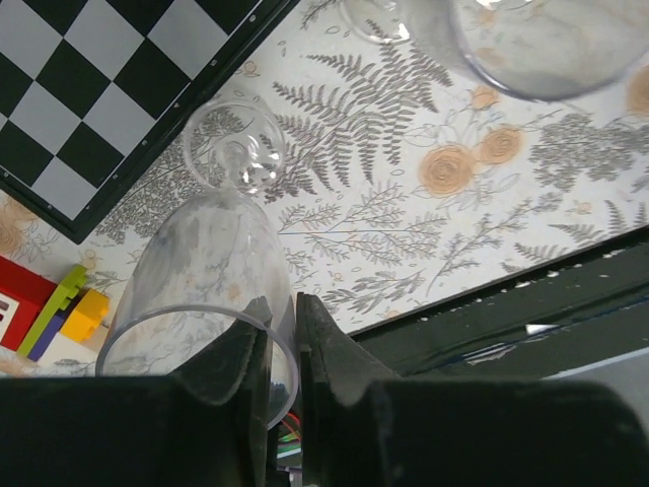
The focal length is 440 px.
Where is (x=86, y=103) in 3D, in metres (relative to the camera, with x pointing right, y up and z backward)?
(-0.156, 0.091, -0.275)

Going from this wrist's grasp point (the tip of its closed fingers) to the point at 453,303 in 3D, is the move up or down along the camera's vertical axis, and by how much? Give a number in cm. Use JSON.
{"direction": "down", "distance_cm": 3.3}

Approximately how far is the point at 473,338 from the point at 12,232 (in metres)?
0.414

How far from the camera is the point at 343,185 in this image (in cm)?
33.4

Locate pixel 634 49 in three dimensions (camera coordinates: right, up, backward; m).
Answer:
(0.200, 0.126, -0.296)

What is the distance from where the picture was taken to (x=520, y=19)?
283mm

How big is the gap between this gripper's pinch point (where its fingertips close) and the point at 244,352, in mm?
60

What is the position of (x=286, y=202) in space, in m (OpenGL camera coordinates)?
(-0.030, 0.032, -0.339)

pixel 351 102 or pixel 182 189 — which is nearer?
pixel 351 102

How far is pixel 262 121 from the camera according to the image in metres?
0.307

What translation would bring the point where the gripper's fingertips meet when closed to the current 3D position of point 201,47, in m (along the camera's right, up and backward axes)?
(-0.064, 0.141, -0.114)

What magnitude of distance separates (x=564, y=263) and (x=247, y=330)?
35.4 centimetres

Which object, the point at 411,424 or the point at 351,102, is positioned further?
the point at 351,102

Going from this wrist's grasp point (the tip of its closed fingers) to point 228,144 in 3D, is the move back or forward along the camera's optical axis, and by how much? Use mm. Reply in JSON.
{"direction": "forward", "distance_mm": 166}

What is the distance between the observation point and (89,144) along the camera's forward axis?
289 millimetres

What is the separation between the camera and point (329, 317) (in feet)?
0.374

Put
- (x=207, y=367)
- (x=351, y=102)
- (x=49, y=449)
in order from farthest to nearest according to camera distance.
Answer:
(x=351, y=102), (x=207, y=367), (x=49, y=449)

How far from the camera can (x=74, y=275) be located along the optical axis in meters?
0.350

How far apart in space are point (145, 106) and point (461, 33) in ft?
0.688

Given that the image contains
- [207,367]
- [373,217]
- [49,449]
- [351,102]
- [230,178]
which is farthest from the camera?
[373,217]

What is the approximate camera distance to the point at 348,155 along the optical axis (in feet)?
1.058

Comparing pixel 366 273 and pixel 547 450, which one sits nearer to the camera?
pixel 547 450

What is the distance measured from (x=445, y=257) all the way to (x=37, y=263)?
34.8 centimetres

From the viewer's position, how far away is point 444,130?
1.039ft

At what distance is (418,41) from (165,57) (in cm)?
16.1

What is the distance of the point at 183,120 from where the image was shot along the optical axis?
284 millimetres

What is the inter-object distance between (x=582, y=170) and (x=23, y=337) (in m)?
0.472
